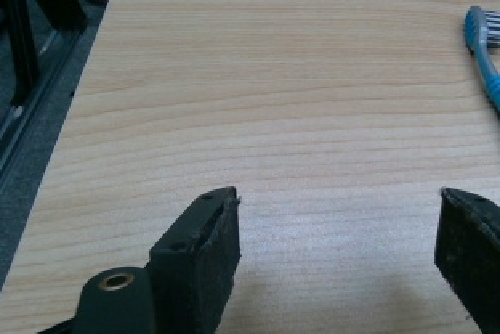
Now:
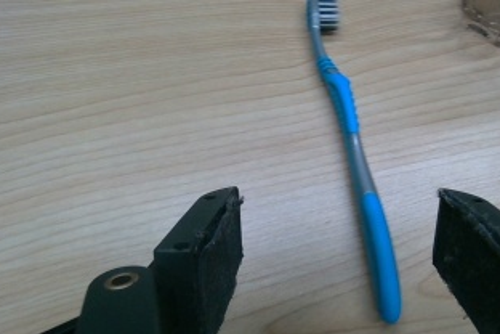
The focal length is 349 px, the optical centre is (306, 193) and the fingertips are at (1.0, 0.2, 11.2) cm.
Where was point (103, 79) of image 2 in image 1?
[248, 73]
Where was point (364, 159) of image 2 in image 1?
out of view
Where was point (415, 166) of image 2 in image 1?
out of view
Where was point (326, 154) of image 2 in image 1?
out of view
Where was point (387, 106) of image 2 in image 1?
out of view
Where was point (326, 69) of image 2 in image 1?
out of view
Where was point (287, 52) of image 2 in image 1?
[445, 66]
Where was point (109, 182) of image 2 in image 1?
[257, 184]
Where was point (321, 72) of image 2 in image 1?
[491, 92]
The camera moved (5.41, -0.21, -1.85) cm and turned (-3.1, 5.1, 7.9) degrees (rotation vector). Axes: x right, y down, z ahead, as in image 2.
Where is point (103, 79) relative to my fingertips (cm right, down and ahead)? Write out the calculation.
Match in image 1: (248, 73)
Lens distortion: small
With the camera's turn undone = (248, 73) rotated by (3.1, -5.1, -7.9) degrees = (196, 60)
Parallax in x = 196 - 103 = 93 px
Pixels from centre = 196 - 306 = -110 px
Depth = (focal length * move right - pixels from centre * move ahead) / parallax = (349 * 5.41 - (-110) * (-1.85)) / 93 = (1888.09 - 203.5) / 93 = 1684.59 / 93 = 18.1 cm
Right of the camera = (x - centre x) * depth / focal length = (103 - 306) * 18.1 / 349 = -10.5 cm
Down from the camera = (y - centre y) * depth / focal length = (79 - 193) * 18.1 / 349 = -5.9 cm
From the fingertips = (right, down, depth) - fingertips = (-10.5, -5.9, 18.1) - (1.0, 0.2, 11.2) = (-11.5, -6.1, 6.9) cm
Between the fingers? no
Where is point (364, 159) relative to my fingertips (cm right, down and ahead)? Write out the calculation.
Match in image 1: out of view, so can't triangulate
Depth by eye ~ 15.0 cm
Right of the camera = (x - centre x) * depth / focal length = (364 - 306) * 15.0 / 349 = 2.5 cm
Down from the camera = (y - centre y) * depth / focal length = (159 - 193) * 15.0 / 349 = -1.5 cm
From the fingertips = (right, down, depth) - fingertips = (2.5, -1.5, 15.0) - (1.0, 0.2, 11.2) = (1.5, -1.7, 3.8) cm
Between the fingers? no
